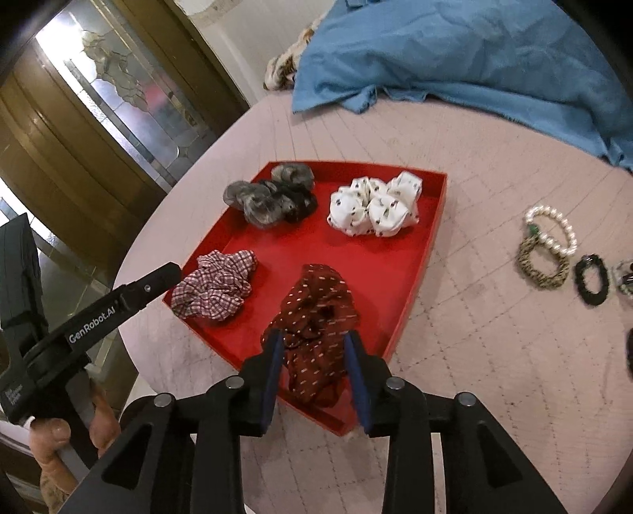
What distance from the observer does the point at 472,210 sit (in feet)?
0.65

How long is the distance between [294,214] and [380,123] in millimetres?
243

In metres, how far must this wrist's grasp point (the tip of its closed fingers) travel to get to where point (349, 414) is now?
0.07

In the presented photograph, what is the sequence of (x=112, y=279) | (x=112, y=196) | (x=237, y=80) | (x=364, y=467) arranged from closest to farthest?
(x=364, y=467) → (x=112, y=196) → (x=112, y=279) → (x=237, y=80)

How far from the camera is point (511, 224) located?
17.3 centimetres

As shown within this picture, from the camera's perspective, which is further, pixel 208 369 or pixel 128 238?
pixel 128 238

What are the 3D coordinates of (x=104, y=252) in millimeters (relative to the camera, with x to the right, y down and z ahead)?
(-816, -78, 695)

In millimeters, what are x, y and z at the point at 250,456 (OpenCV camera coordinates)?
(-51, 154, 155)

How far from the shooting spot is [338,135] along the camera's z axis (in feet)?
1.17

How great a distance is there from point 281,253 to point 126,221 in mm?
869

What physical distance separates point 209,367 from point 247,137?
522mm

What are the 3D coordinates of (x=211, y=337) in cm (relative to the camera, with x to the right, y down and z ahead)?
(-10.2, 6.5, 22.7)

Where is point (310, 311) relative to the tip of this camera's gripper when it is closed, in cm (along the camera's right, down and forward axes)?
(-0.2, -1.4, 1.0)

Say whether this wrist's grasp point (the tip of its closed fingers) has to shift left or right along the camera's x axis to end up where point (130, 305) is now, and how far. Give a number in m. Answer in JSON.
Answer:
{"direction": "left", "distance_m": 0.102}

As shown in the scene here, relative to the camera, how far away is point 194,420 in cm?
6.1

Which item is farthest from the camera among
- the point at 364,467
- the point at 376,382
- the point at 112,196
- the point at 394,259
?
the point at 112,196

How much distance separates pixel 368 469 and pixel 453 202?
24.9 centimetres

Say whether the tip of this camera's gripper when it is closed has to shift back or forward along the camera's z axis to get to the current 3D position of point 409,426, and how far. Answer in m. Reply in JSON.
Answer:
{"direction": "back", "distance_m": 0.072}

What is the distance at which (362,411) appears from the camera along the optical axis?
2.92 inches

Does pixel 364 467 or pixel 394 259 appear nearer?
pixel 364 467

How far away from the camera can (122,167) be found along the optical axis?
0.65m

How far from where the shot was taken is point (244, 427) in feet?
0.21

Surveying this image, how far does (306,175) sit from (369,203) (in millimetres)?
79

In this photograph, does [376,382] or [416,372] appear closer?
[376,382]

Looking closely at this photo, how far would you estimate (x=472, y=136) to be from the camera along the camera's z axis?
0.25 metres

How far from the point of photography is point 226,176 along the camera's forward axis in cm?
43.1

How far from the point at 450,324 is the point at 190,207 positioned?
0.47m
